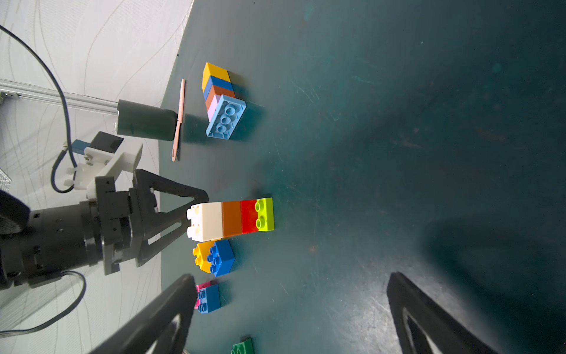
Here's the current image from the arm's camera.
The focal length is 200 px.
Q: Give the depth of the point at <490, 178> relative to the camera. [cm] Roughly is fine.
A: 9 cm
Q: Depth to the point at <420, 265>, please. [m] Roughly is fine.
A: 0.11 m
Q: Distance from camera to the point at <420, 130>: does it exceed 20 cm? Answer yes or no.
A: no
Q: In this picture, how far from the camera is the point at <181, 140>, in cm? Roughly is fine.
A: 49 cm
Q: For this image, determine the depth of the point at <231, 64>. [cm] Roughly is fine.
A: 29 cm
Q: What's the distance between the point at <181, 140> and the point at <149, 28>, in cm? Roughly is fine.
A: 32 cm
